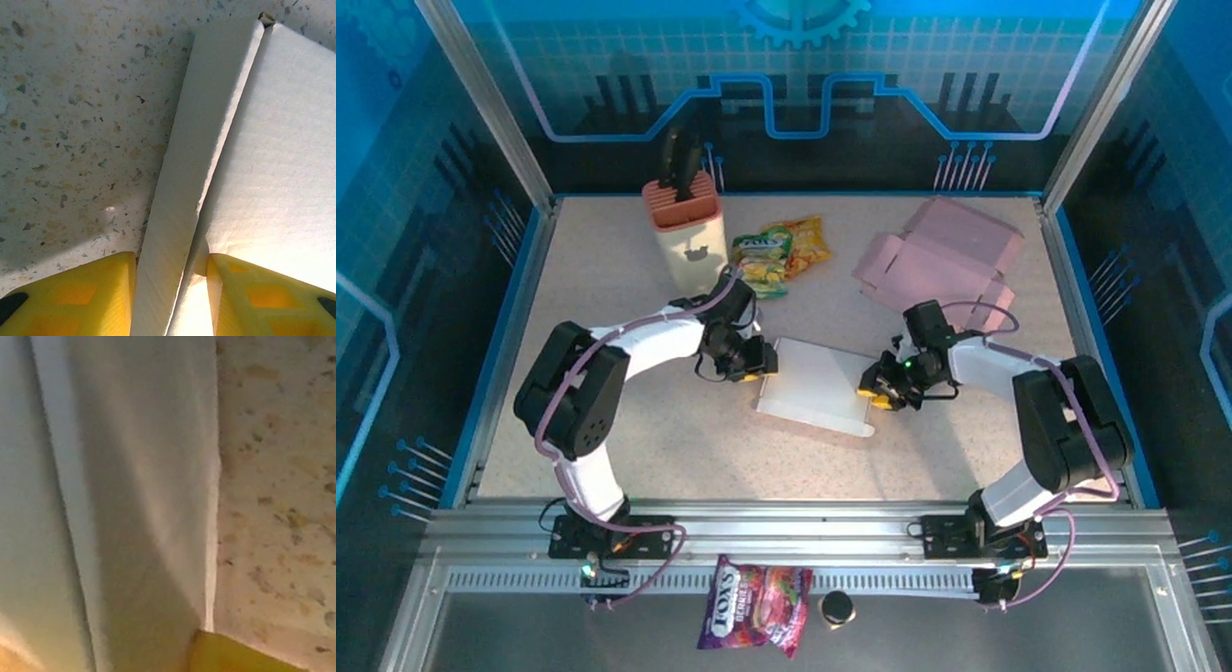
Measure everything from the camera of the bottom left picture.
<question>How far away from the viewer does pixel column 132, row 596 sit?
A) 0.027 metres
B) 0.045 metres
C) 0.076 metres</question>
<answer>C) 0.076 metres</answer>
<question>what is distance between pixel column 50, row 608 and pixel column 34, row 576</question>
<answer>0.005 metres.</answer>
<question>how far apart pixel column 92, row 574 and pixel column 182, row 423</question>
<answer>0.019 metres.</answer>
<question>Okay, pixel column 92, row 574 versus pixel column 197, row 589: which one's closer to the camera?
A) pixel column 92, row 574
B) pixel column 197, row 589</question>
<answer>A) pixel column 92, row 574</answer>
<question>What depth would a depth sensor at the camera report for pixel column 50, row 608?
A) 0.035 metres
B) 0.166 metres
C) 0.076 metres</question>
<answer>C) 0.076 metres</answer>
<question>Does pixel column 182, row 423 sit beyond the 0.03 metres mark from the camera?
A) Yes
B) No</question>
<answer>A) Yes</answer>
